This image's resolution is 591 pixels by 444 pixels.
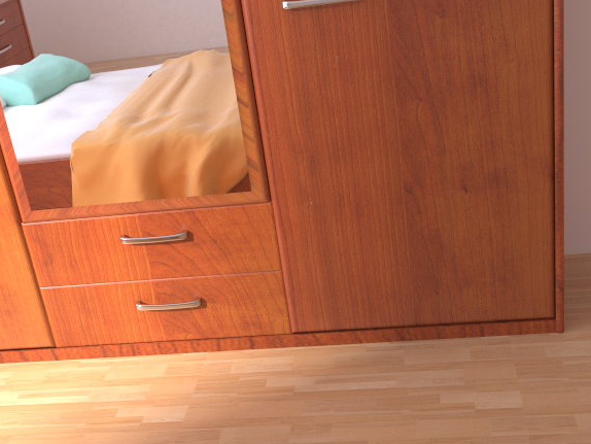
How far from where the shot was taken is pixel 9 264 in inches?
97.4

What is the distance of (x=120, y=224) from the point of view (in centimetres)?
240

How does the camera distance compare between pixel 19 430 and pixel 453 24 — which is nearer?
pixel 453 24

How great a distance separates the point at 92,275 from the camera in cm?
247

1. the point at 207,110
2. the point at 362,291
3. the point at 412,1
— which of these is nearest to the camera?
the point at 412,1

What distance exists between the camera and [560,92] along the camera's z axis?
2131 millimetres

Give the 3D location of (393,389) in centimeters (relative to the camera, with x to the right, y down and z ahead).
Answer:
(24, 41, 223)

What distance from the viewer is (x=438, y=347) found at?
2385 mm

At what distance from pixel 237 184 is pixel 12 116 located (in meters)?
0.59

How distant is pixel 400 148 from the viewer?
2229mm

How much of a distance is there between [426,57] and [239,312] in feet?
2.74

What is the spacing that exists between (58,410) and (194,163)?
735 mm

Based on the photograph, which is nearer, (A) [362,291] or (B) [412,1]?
(B) [412,1]

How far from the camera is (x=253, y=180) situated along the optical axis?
2.30 meters

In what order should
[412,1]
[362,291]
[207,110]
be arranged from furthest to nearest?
[362,291] → [207,110] → [412,1]

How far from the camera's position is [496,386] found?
218 cm

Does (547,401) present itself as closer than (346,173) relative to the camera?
Yes

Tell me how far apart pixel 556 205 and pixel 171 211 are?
96cm

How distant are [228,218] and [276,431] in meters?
0.57

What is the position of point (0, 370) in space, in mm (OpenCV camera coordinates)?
(-847, 425, 2573)

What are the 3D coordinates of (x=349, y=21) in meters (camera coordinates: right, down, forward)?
(0.12, -0.46, 2.12)

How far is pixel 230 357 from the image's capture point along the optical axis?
2.47 m

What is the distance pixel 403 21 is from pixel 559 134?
1.48ft
